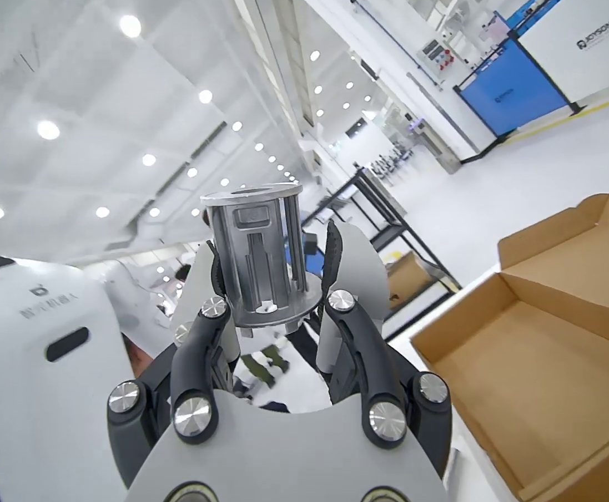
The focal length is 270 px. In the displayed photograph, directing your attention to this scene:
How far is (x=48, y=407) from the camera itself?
0.297 metres

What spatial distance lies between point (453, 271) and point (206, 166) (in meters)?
4.533

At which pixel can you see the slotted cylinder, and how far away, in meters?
(257, 252), 0.109 meters

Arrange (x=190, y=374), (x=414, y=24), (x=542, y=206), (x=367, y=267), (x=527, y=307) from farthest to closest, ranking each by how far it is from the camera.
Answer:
(x=414, y=24), (x=542, y=206), (x=527, y=307), (x=367, y=267), (x=190, y=374)

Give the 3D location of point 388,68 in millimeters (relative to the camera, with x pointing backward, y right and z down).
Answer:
(-3389, 1124, -2467)

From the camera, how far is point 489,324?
0.489 meters

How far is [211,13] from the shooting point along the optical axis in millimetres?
2911

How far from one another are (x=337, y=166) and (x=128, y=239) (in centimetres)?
426.2

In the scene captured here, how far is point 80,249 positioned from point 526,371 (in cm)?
561.9

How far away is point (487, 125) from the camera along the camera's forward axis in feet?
11.874

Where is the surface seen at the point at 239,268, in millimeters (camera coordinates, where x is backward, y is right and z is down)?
(-110, -28, 7)

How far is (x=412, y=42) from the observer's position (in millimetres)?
3213

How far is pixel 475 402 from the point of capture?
0.394 m

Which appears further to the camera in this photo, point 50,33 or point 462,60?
point 462,60

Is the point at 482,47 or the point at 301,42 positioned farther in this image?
the point at 301,42

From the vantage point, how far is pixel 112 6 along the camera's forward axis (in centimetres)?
217.7

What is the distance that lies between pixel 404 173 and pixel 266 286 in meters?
5.380

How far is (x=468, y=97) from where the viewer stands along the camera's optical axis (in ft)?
11.522
